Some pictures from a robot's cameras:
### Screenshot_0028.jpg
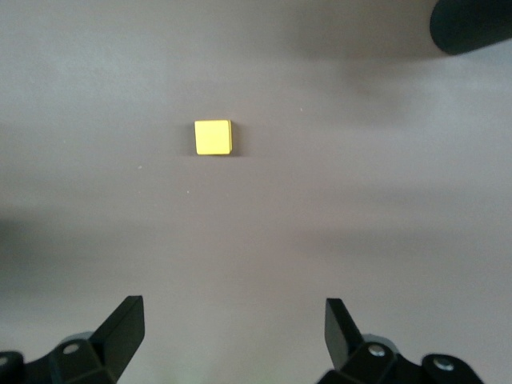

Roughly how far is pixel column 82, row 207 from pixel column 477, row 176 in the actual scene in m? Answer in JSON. {"result_m": 0.684}
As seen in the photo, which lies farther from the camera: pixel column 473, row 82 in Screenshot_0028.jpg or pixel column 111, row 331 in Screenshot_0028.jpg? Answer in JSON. {"result": "pixel column 473, row 82 in Screenshot_0028.jpg"}
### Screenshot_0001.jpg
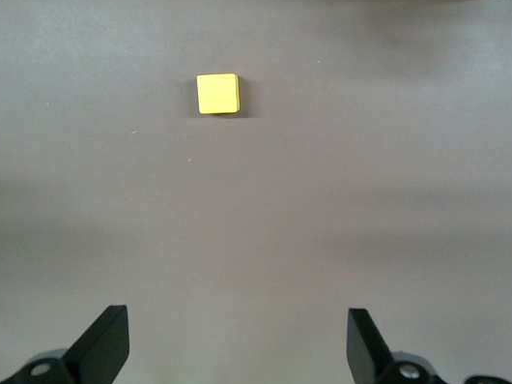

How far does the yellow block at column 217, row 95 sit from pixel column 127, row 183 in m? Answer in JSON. {"result_m": 0.202}
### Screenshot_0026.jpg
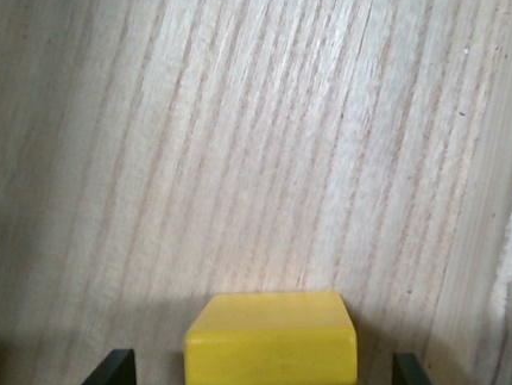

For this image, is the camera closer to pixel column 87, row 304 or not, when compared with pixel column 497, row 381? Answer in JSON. {"result": false}
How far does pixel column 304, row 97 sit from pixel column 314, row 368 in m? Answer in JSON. {"result_m": 0.100}
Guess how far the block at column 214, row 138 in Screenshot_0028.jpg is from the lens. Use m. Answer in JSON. {"result_m": 0.462}
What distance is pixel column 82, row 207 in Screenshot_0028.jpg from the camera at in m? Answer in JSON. {"result_m": 0.538}
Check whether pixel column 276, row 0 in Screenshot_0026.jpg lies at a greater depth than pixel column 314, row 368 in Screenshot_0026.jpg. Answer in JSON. {"result": true}
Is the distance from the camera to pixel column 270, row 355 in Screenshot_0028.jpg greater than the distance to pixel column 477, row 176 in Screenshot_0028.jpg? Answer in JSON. {"result": true}
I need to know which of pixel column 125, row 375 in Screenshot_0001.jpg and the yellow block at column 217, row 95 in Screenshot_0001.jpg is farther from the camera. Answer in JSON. {"result": "pixel column 125, row 375 in Screenshot_0001.jpg"}
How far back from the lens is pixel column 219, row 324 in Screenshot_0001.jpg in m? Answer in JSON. {"result_m": 0.627}
